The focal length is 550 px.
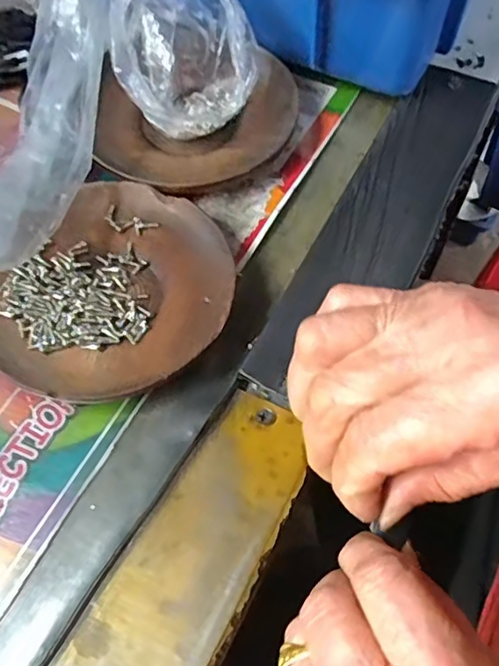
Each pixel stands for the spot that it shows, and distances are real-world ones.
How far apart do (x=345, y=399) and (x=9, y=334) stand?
0.161 m

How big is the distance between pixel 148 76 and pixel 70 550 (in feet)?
0.791

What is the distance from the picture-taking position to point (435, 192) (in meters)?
0.295

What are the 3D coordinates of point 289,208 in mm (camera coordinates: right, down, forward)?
(22, -62, 300)

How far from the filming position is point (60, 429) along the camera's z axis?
0.788 feet

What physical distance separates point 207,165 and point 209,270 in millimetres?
72

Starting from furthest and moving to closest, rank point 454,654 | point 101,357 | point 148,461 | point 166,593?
point 101,357
point 148,461
point 166,593
point 454,654

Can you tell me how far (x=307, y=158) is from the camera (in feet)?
1.061

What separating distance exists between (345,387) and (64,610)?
0.441ft

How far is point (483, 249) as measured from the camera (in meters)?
1.038

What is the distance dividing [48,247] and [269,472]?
5.95 inches

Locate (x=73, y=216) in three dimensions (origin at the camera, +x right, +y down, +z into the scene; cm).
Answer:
(-8.4, -5.3, 28.9)

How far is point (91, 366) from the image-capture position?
243 millimetres

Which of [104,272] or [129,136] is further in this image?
[129,136]

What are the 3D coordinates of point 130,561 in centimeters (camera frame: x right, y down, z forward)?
(-4.6, 9.0, 20.7)

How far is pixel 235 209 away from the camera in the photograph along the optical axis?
0.302m

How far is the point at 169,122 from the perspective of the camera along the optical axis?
1.012ft

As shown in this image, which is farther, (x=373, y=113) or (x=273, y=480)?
(x=373, y=113)

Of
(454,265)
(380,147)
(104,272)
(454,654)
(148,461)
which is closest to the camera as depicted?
(454,654)

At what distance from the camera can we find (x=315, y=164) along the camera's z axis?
316 mm

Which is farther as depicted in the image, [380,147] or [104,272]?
[380,147]

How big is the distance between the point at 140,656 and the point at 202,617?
0.026 m

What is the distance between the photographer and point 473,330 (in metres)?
0.152
